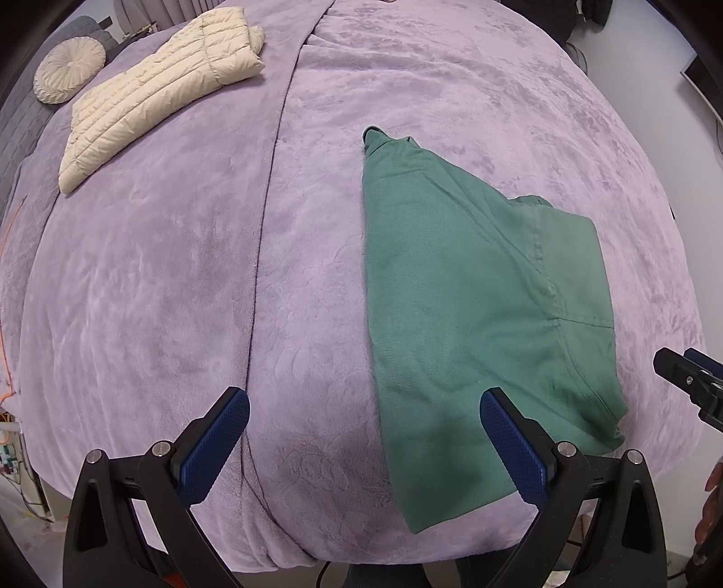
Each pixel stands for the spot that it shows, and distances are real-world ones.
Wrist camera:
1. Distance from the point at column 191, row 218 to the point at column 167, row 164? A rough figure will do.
113 mm.
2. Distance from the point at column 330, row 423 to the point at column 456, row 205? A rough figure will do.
213 mm.
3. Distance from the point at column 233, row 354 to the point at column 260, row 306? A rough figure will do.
53 mm.
